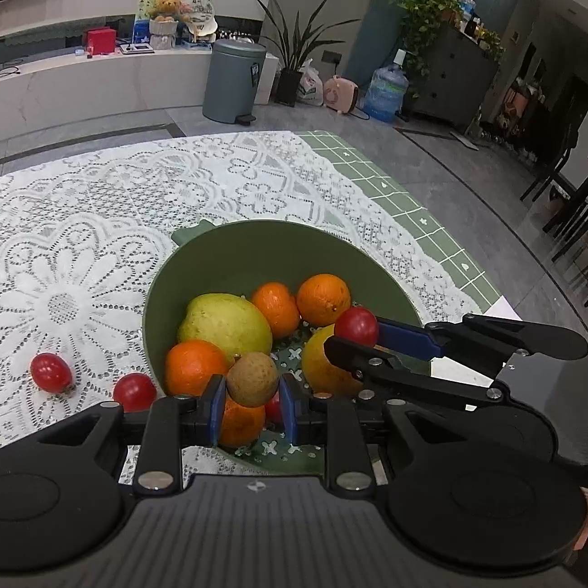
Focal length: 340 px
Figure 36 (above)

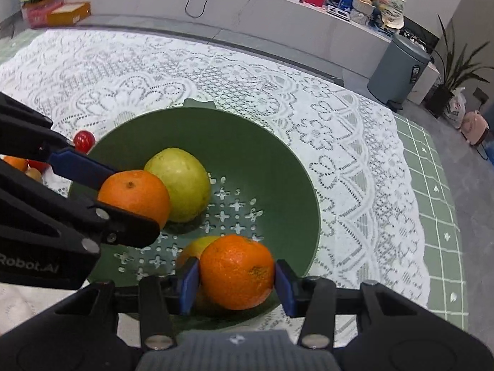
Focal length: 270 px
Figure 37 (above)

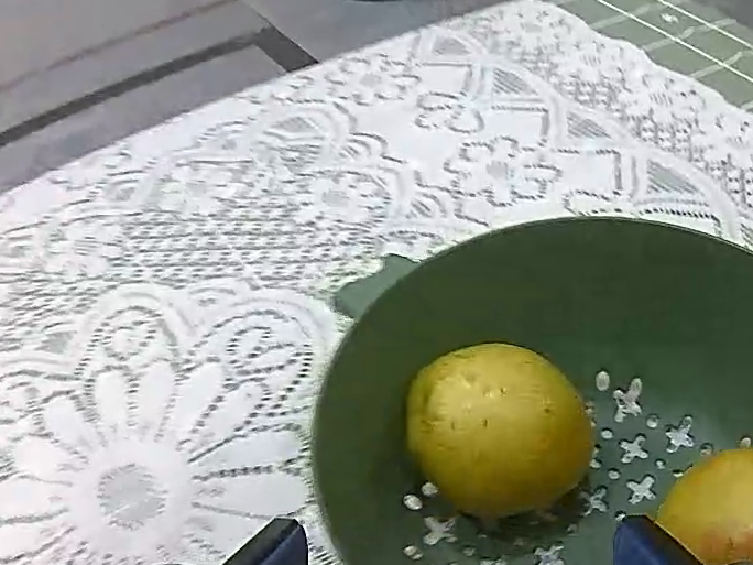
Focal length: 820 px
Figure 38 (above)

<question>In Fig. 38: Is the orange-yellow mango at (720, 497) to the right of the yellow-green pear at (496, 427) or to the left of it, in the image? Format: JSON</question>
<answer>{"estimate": "right"}</answer>
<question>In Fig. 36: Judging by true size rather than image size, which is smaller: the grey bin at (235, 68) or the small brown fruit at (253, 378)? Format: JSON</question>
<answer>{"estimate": "small brown fruit"}</answer>
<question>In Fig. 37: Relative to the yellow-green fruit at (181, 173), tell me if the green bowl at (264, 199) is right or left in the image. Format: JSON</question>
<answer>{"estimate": "right"}</answer>
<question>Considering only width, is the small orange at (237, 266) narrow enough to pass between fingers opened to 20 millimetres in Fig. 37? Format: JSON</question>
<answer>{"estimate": false}</answer>
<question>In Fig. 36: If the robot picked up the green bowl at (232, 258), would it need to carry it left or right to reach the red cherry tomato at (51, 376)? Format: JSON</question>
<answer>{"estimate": "left"}</answer>
